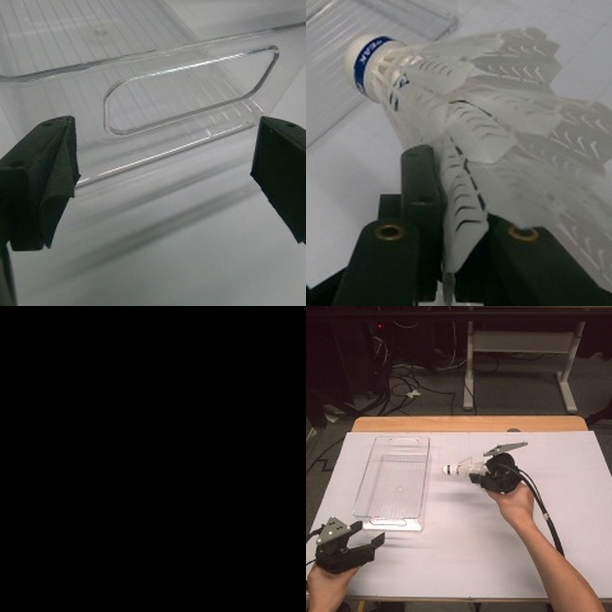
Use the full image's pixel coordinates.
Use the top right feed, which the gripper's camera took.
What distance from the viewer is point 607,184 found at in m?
0.198

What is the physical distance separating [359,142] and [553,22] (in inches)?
6.44

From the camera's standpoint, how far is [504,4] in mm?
289

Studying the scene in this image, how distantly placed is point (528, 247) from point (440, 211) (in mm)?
22

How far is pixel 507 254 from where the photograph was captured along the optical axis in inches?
2.71

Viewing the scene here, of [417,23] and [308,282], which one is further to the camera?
[417,23]

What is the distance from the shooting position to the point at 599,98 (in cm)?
23.0

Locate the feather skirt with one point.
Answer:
(485, 144)

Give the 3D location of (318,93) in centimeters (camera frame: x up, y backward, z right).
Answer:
(4.4, -24.9, -10.2)

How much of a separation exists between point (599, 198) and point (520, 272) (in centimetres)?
13.8

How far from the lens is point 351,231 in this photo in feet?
0.627

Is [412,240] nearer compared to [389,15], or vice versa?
[412,240]

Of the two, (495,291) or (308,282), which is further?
(308,282)

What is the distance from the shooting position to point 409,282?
0.193 feet

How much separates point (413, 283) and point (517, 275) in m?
0.018

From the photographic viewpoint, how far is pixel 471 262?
8.0 centimetres

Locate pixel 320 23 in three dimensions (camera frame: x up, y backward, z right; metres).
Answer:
(0.110, -0.293, -0.118)

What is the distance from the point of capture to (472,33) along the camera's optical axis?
272 mm
